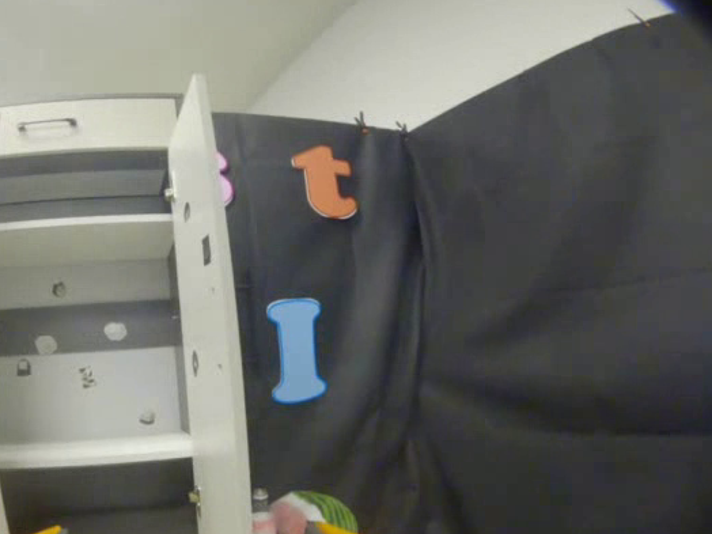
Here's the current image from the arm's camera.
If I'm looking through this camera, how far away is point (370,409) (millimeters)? roughly 1215 mm
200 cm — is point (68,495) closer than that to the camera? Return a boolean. true
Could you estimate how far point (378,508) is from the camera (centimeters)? roughly 119.0 cm
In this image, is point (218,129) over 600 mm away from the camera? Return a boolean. true
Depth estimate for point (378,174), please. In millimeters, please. roughly 1369 mm
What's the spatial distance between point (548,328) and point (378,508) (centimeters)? roughly 80.2 cm
